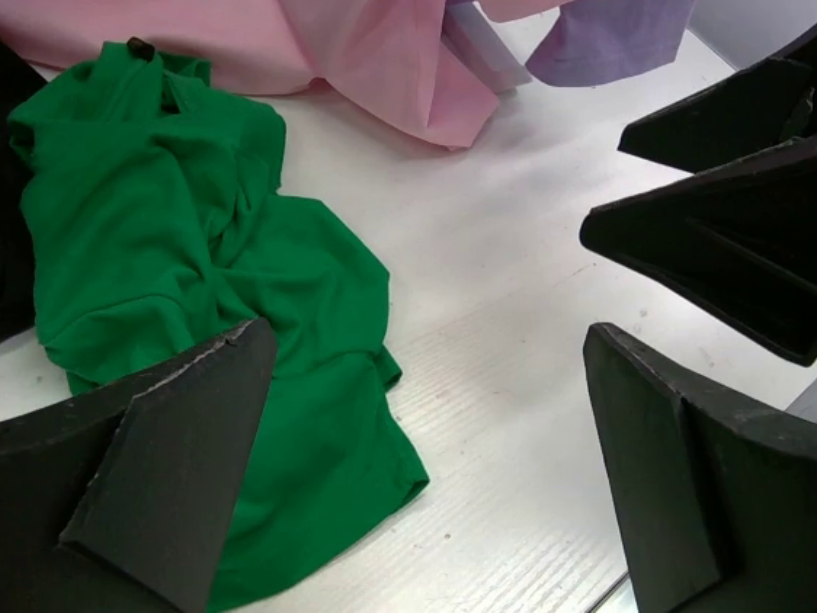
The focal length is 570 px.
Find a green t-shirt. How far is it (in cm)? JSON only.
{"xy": [169, 238], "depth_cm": 27.0}
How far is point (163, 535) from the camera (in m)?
0.096
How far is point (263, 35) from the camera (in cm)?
39.4
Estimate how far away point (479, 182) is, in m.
0.429
